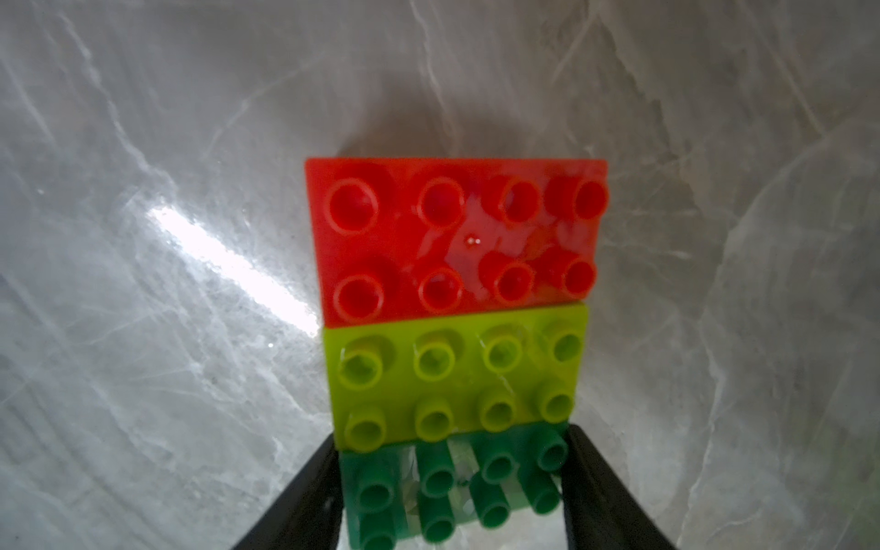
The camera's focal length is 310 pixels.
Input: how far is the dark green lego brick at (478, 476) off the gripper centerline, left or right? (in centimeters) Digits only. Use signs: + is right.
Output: 1.0
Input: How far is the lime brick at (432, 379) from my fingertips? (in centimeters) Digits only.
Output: 3.8
